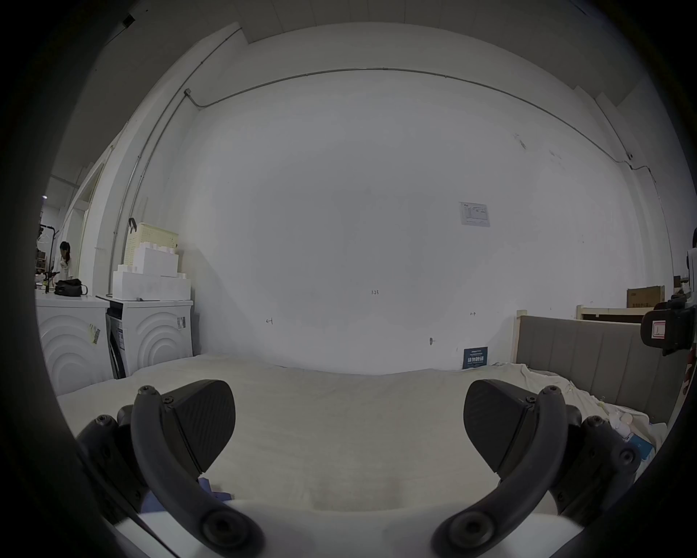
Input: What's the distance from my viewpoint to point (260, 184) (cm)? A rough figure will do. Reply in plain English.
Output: Point (260, 184) is at a depth of 130 cm.
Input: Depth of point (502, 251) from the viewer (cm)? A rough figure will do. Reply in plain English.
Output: From the viewpoint of this photo, point (502, 251) is 110 cm away.
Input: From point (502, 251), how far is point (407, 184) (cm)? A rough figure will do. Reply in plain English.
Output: The distance from point (502, 251) to point (407, 184) is 77 cm.
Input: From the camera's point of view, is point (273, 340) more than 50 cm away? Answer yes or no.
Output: Yes
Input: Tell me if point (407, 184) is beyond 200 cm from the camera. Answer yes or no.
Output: No
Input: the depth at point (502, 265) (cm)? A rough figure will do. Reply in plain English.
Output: The distance between the lens and point (502, 265) is 110 cm.
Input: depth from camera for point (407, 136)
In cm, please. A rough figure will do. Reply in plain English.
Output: Point (407, 136) lies at roughly 122 cm from the camera.
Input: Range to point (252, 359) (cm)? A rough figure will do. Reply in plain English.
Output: Point (252, 359) is at a depth of 119 cm.
